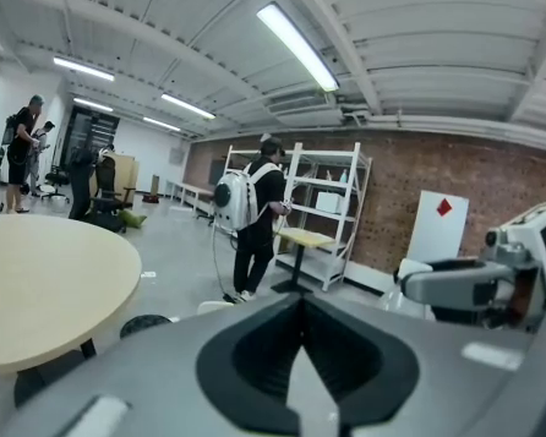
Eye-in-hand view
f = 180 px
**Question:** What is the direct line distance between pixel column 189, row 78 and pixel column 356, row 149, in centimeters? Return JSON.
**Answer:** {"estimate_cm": 319.7}

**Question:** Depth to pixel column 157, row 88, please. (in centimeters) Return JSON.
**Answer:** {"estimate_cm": 316.7}

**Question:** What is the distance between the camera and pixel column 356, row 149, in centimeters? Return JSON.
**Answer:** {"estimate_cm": 201.9}

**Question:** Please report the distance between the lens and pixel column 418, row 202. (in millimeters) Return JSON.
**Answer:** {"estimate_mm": 2023}

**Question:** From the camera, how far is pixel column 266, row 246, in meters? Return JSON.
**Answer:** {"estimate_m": 1.600}

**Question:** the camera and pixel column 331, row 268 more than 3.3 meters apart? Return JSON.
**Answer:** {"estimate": false}

